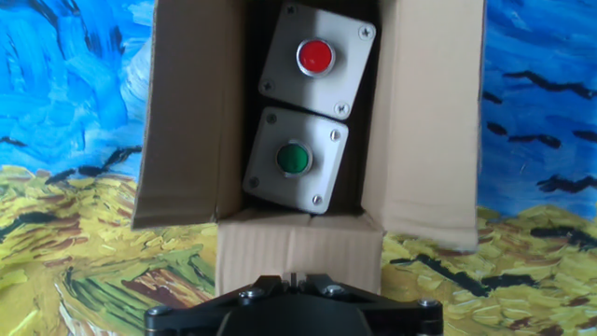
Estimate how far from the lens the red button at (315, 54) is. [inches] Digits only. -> 11.9
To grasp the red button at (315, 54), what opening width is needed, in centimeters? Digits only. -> 2.4
